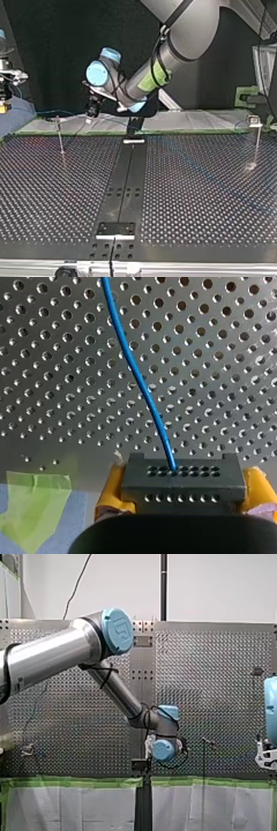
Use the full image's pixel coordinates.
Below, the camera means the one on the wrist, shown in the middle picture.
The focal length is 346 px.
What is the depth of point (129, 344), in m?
0.322
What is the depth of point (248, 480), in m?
0.128
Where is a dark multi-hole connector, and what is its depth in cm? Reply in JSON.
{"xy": [182, 477], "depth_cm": 12.1}
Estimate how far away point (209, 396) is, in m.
0.351
